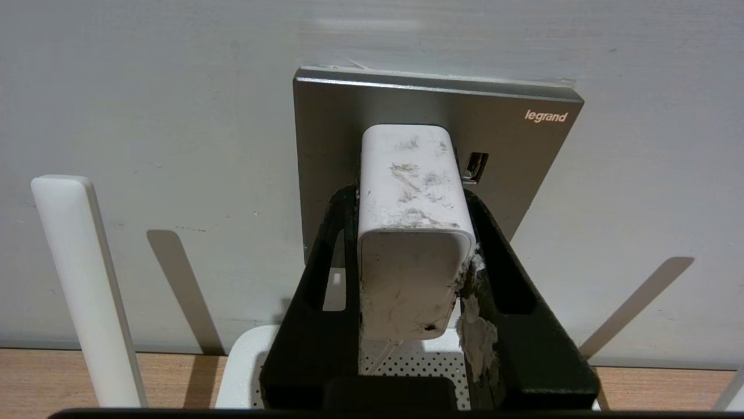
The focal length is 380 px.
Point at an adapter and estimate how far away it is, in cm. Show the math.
Pixel: (414, 233)
Edge pixels: (357, 238), (473, 231)
Size in the image = sqrt((473 - 357)^2 + (238 - 231)^2) = 116 px
Real size: about 2.8 cm
Depth = focal length * real size / size in the image = 380 * 2.8 / 116 = 9.2 cm
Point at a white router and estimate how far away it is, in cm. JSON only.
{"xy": [244, 373], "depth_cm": 20.4}
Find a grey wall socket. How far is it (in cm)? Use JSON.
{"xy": [511, 146], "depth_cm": 12.5}
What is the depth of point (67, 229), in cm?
10.4
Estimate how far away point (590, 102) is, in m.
0.124
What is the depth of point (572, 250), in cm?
17.8
